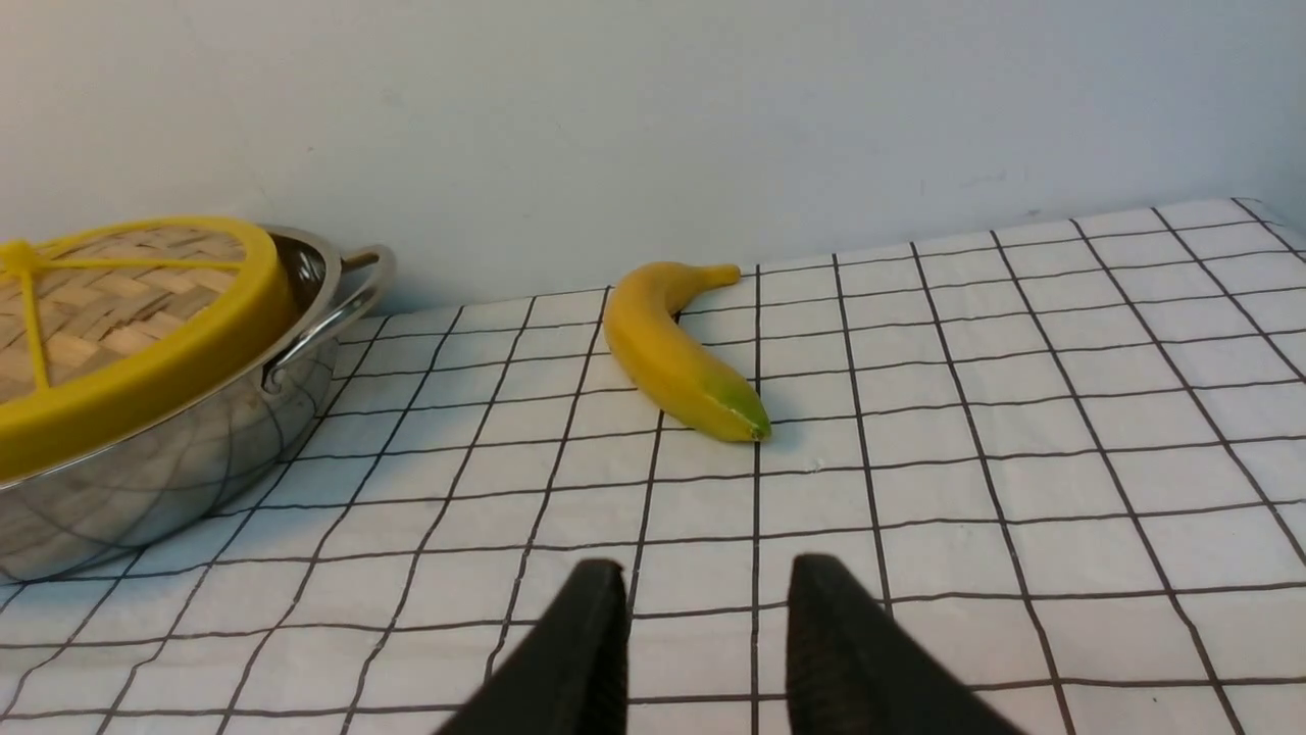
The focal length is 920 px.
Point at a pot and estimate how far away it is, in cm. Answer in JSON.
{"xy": [97, 506], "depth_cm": 38.6}
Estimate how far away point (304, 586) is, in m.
0.387
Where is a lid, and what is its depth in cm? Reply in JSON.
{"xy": [147, 304], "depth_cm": 43.1}
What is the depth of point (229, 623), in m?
0.376
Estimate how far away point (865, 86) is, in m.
0.502
